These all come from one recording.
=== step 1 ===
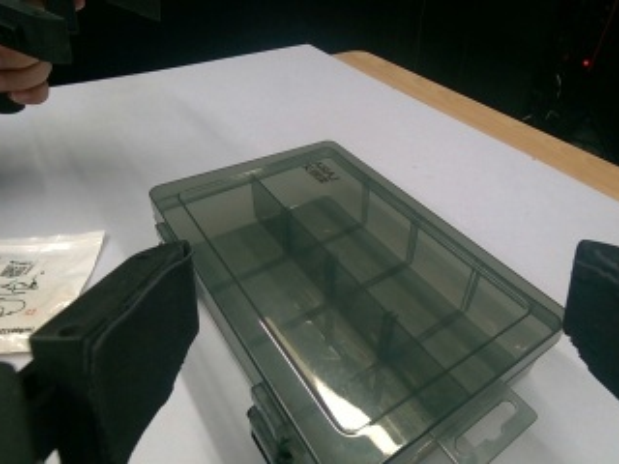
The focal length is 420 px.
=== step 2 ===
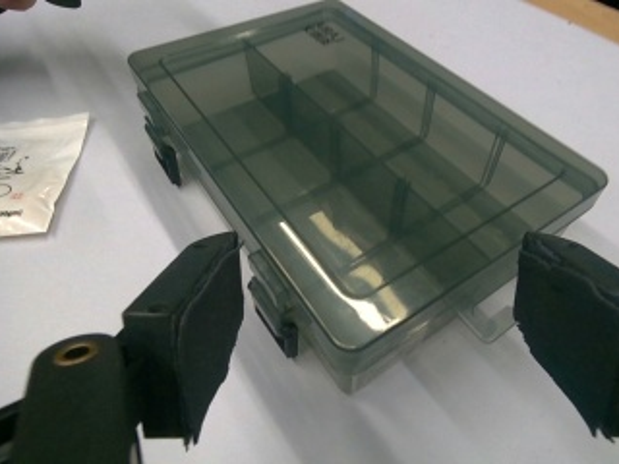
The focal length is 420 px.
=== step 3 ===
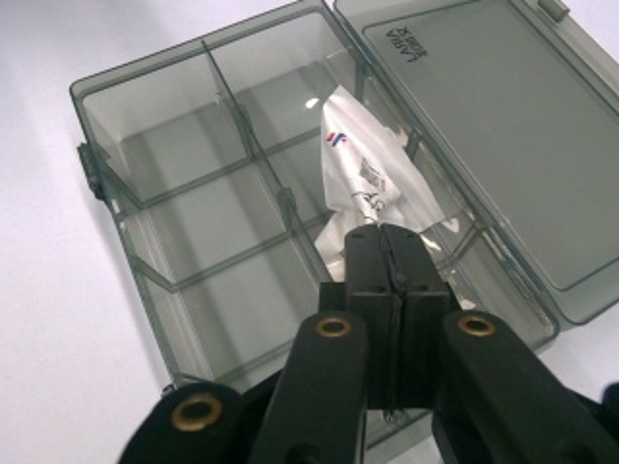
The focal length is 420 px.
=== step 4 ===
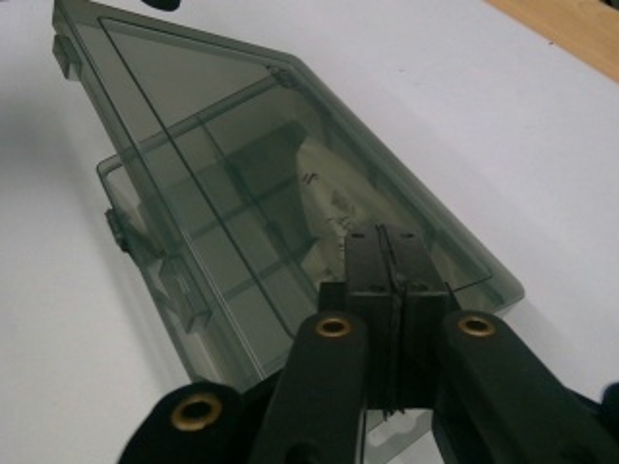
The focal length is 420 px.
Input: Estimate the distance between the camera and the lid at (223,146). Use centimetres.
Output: 26.8 cm.
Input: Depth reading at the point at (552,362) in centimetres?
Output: 19.8 cm.
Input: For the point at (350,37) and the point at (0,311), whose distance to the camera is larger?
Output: The point at (350,37).
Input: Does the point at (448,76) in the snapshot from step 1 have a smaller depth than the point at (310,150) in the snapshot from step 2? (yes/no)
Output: No.
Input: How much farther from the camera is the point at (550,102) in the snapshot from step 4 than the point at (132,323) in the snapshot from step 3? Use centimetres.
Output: 8.2 cm.
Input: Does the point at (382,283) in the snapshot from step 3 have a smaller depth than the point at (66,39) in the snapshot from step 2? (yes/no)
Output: Yes.
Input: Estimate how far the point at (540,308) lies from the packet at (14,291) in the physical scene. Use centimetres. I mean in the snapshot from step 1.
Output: 28.8 cm.
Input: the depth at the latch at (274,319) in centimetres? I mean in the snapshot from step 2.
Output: 15.1 cm.
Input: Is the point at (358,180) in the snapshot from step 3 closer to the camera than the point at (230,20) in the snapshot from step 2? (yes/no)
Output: Yes.
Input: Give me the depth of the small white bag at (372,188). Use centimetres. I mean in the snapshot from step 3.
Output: 17.7 cm.
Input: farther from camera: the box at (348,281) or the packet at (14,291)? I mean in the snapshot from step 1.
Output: The packet.
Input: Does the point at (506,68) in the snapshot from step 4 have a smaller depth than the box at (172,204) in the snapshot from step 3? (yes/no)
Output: No.
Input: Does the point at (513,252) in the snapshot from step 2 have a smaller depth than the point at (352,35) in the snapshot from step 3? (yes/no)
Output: Yes.
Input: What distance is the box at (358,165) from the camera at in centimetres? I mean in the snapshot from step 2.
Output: 19.9 cm.
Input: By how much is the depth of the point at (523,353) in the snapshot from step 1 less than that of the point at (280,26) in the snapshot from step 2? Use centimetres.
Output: 8.4 cm.
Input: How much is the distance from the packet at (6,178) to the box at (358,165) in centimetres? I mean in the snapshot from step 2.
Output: 19.1 cm.
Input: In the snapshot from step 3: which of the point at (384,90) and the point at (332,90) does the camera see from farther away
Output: The point at (332,90).
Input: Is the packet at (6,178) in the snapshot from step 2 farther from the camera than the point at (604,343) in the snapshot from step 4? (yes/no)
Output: Yes.
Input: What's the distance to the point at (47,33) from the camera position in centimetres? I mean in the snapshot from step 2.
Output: 34.4 cm.
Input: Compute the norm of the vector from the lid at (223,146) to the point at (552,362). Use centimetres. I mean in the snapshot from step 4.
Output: 22.1 cm.
